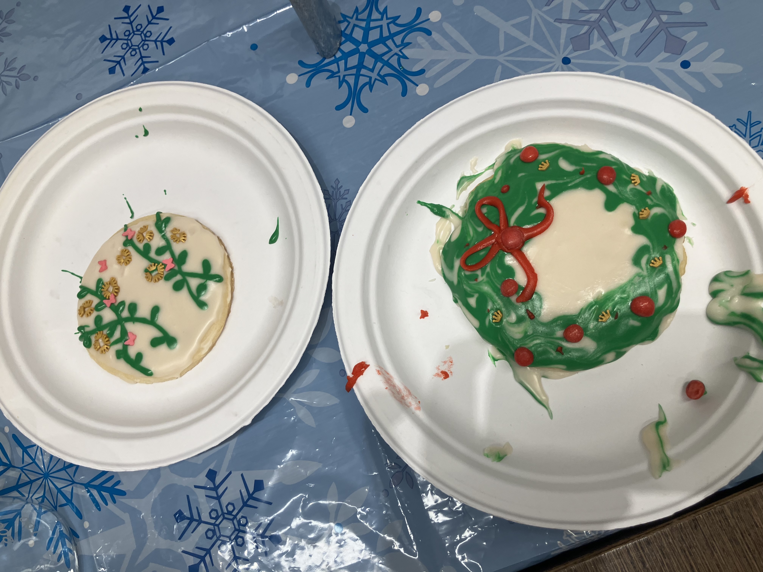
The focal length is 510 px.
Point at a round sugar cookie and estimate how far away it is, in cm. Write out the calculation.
Location: (155, 298)
Edges: (112, 373), (199, 223)
Span in pixels = sqrt((199 - 112)^2 + (373 - 223)^2) = 173 px
Physical span ≈ 7.4 cm
Depth = focal length * physical span / span in pixels = 510 * 7.4 / 173 = 21.8 cm
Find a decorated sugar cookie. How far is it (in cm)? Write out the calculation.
Location: (561, 260)
Edges: (431, 251), (683, 265)
Span in pixels = sqrt((683 - 431)^2 + (265 - 251)^2) = 252 px
Physical span ≈ 9.1 cm
Depth = focal length * physical span / span in pixels = 510 * 9.1 / 252 = 18.4 cm
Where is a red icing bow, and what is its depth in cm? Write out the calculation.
Location: (508, 239)
Edges: (517, 300), (540, 187)
Span in pixels = sqrt((540 - 517)^2 + (300 - 187)^2) = 115 px
Physical span ≈ 4.1 cm
Depth = focal length * physical span / span in pixels = 510 * 4.1 / 115 = 18.2 cm
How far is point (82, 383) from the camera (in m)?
0.22
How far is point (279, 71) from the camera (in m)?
0.23
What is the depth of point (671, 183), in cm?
19.8
